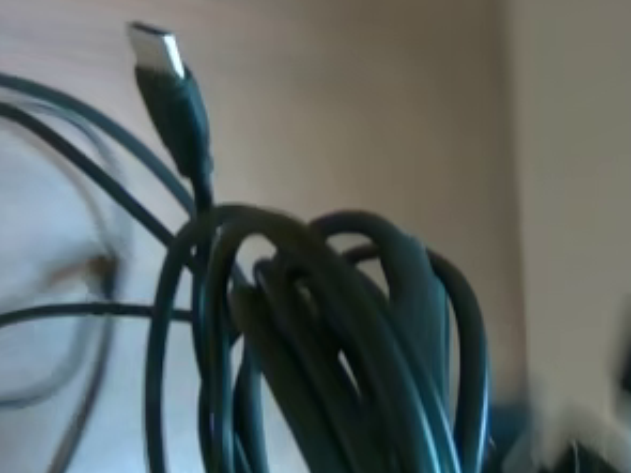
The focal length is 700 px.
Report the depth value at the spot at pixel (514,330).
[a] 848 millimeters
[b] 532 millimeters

[a]

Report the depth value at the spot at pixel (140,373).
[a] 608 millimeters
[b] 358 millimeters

[b]

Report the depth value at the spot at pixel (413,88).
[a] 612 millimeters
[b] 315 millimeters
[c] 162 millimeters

[a]

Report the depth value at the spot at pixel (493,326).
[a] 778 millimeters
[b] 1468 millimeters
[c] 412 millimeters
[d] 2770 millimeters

[a]

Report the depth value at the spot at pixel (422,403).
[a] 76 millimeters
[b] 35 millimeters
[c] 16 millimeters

[a]

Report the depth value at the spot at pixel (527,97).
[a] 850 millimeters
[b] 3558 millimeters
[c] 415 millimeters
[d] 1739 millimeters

[a]

